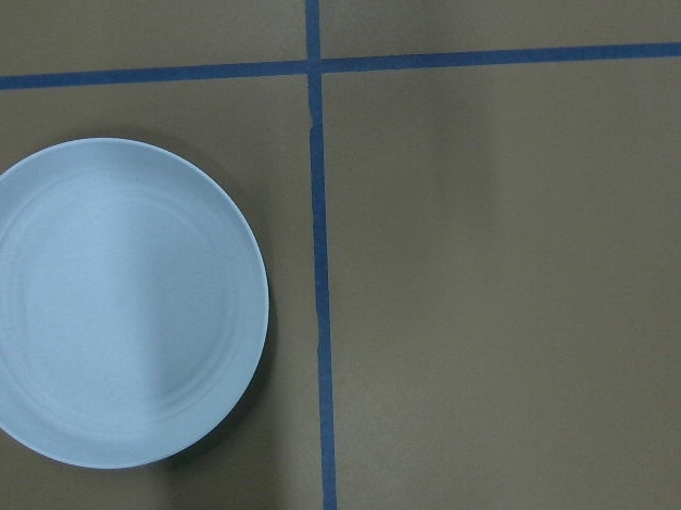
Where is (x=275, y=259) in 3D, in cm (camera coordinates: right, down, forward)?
(-4.8, 0.4, 37.2)

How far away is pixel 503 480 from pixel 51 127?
42.4cm

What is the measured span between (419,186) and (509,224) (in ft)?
0.23

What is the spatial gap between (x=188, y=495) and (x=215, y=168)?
0.24 metres

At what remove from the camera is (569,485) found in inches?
14.44

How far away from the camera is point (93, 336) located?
1.222ft

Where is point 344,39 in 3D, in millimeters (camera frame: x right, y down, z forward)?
(3, -157, 366)

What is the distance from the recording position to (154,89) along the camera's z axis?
371 millimetres

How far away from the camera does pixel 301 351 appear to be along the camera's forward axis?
372 mm

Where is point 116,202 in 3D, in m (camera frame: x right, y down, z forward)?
(-0.164, -0.039, 0.369)

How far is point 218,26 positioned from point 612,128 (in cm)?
29.6

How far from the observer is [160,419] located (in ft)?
1.20

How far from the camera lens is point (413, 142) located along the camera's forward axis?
0.37 m

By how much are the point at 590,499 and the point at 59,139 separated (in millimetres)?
475

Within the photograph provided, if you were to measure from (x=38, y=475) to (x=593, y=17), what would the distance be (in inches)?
21.00

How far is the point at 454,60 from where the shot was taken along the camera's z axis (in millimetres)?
364

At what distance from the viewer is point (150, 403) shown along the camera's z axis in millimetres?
370

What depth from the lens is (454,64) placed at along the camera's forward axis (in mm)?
364
